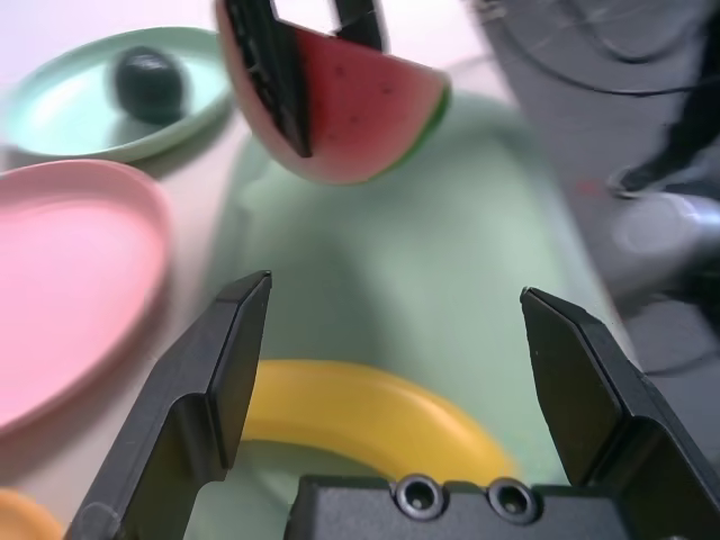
Width of the avocado at column 149, row 84 please. No need to be exact. Answer: Roughly 48 millimeters.
Guess how far the green plate at column 66, row 125 is from the lens. No need to be exact. Answer: Roughly 363 millimeters.
Estimate, in the real 3D scene, the distance from the avocado at column 149, row 84 to the green plate at column 66, row 125. No need to be exact. Answer: Roughly 95 millimeters.
